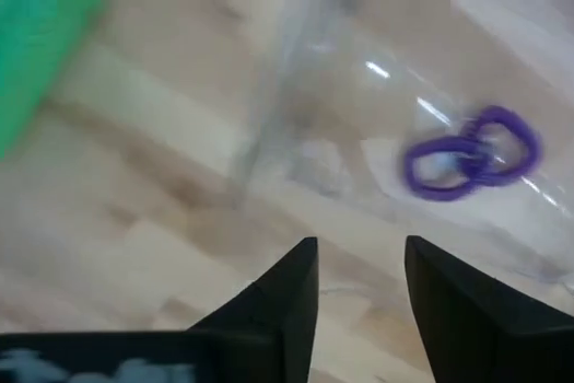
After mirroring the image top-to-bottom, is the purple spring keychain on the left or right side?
Right
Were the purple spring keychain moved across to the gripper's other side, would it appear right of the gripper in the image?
No
